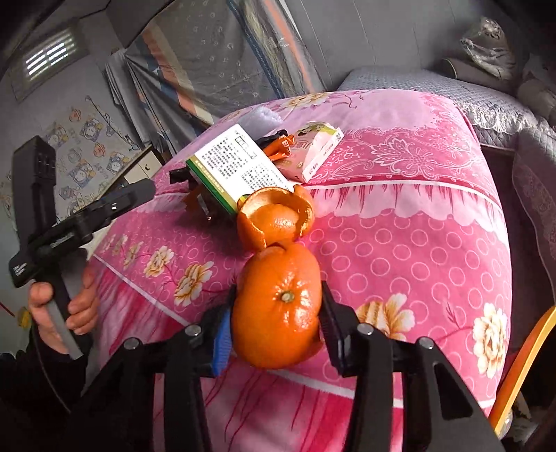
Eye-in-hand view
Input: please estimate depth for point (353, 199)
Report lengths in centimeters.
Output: Roughly 19.1 cm from the viewpoint.
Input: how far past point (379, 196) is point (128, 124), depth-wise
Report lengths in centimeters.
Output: Estimated 164.7 cm.
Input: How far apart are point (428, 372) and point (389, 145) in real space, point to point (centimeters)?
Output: Best guess: 24.9 cm.
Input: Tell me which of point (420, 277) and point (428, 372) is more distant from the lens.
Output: Point (420, 277) is further.
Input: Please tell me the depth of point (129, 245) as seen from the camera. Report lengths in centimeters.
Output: Looks like 30.5 cm.
